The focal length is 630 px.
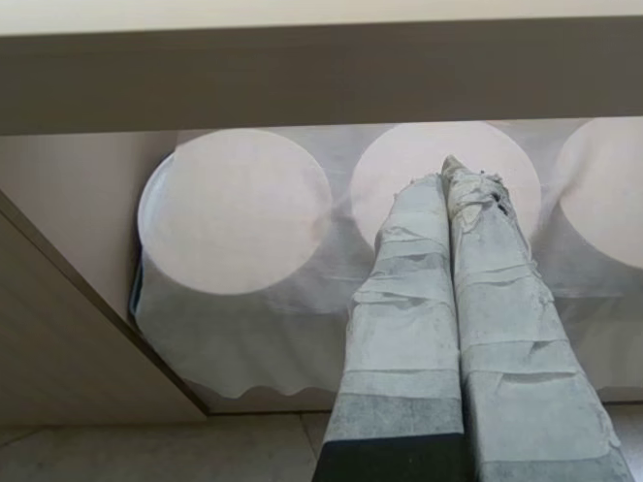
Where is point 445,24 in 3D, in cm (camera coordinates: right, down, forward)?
(7.0, -12.3, 34.3)

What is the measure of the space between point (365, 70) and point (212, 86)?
100 mm

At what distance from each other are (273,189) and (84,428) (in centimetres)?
66.1

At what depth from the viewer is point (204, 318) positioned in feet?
2.529

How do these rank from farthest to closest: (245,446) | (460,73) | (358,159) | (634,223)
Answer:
(245,446) > (358,159) > (634,223) > (460,73)

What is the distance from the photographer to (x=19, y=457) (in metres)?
1.173

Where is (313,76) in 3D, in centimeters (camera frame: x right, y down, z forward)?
(-0.5, -10.4, 39.2)

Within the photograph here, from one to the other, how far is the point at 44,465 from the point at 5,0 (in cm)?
98.7

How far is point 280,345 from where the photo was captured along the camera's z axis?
813mm

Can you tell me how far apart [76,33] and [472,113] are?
0.254m

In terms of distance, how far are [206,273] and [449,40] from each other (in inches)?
18.85

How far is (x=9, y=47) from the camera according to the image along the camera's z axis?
0.380 m

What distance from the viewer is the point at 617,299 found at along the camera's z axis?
27.90 inches

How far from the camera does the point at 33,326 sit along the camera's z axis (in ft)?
2.501

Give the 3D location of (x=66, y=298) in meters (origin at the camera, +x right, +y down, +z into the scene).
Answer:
(-0.268, 0.060, 0.690)

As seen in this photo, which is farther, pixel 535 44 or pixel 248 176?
pixel 248 176

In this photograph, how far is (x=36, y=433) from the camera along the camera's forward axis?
1.192 meters

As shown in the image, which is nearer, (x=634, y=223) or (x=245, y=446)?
(x=634, y=223)

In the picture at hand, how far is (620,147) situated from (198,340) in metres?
0.602

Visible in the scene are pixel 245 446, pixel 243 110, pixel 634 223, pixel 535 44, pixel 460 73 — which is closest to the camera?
pixel 535 44

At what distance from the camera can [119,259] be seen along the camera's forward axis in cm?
76.4

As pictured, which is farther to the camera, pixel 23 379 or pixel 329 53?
pixel 23 379

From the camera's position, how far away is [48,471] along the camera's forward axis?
115.1cm
